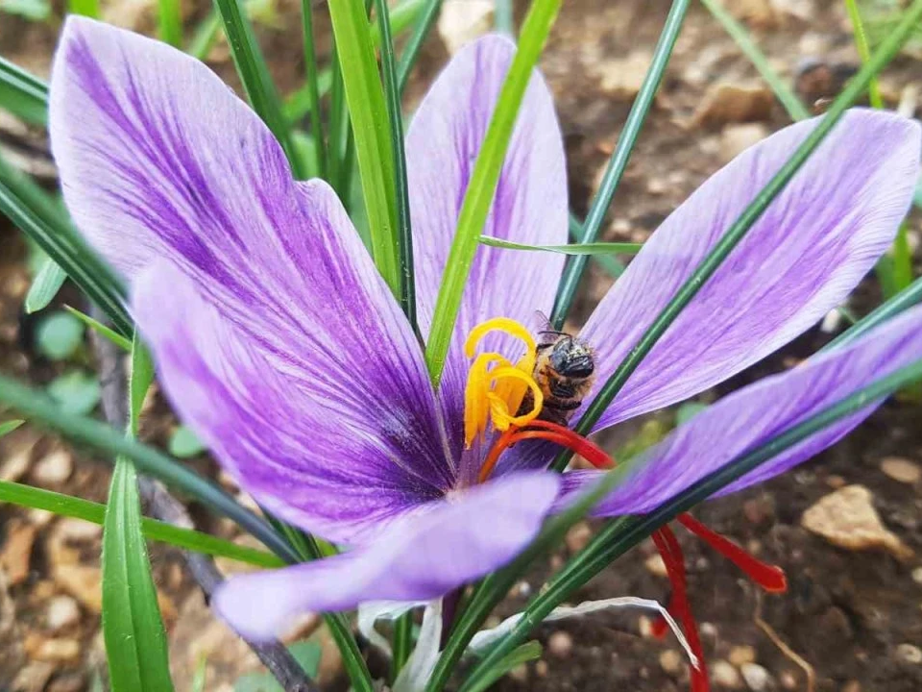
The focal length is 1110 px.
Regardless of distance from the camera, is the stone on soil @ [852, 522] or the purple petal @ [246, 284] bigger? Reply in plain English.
The purple petal, I'd say.
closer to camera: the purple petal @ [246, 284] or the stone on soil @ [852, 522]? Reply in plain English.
Closer: the purple petal
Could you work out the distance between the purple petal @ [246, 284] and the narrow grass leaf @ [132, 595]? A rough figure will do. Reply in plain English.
About 1 in.
